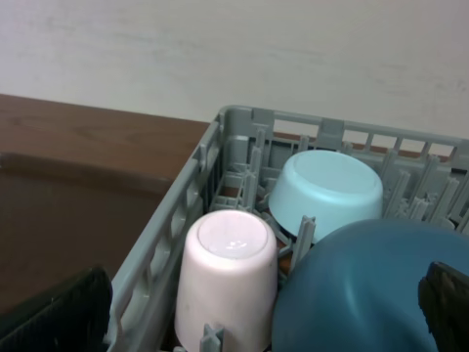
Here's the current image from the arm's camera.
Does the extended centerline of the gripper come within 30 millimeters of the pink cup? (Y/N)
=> N
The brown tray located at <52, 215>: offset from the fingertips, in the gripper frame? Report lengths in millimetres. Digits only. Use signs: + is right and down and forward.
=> -229, 112, 220
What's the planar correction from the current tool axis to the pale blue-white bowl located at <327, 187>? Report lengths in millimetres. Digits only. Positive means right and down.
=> 58, 57
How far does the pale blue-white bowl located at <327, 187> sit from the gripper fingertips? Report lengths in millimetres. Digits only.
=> 199
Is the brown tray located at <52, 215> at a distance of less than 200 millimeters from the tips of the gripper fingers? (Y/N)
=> N
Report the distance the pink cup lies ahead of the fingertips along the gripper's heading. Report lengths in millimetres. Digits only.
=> 67
